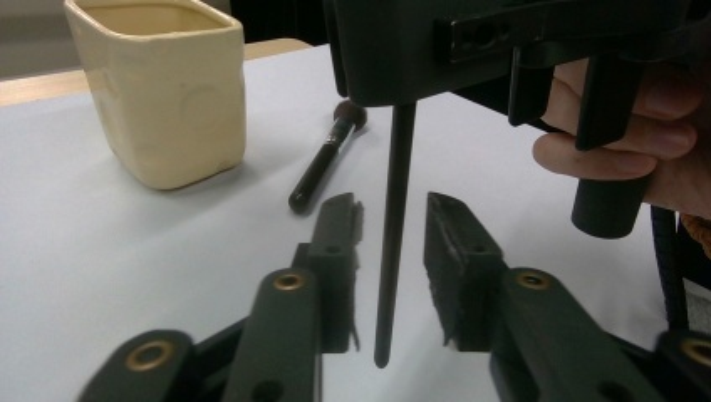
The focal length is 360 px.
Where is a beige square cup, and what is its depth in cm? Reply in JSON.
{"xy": [158, 46], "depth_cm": 19.4}
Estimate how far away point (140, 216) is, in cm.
23.7
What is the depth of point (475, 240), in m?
0.077
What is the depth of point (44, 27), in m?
1.144
